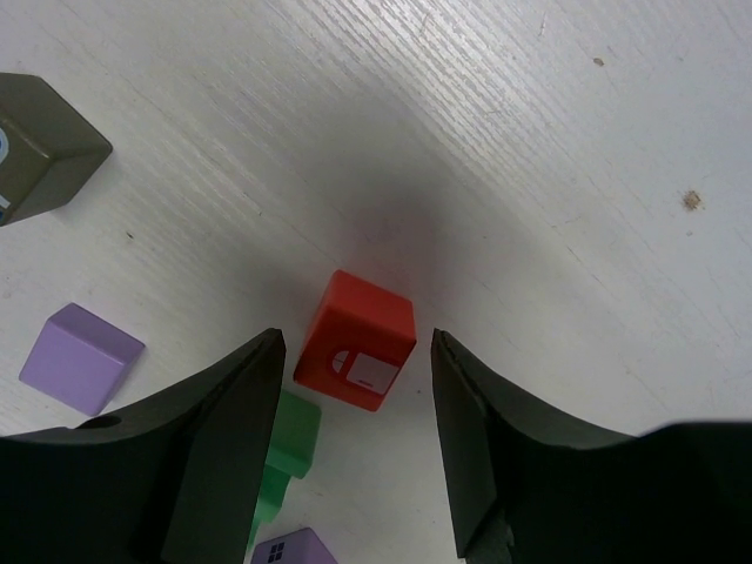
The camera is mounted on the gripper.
From the camera's view, the purple cube at (82, 357) is not on which side of the red block at (361, 340): right or left? right
Would moving the red block at (361, 340) rightward in the camera view bring it horizontally closer to the purple cube at (82, 357)? no
